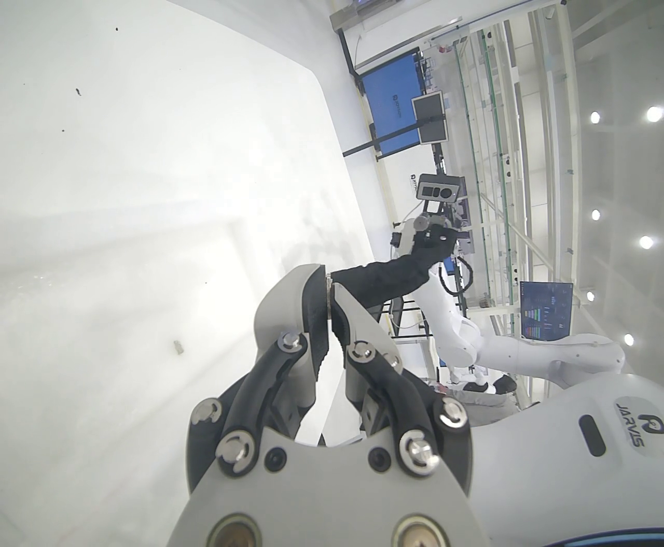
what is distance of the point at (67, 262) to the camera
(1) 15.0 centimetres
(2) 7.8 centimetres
(1)
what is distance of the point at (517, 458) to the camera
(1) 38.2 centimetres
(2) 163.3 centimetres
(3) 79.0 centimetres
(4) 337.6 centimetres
(1)
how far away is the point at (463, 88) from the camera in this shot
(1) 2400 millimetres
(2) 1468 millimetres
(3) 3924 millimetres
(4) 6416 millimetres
(3)
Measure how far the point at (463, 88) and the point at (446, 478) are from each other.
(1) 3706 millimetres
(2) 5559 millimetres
(2)
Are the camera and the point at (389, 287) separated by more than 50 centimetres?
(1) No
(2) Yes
(1)
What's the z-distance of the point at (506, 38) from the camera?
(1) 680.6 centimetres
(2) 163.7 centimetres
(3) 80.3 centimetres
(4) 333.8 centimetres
(4)
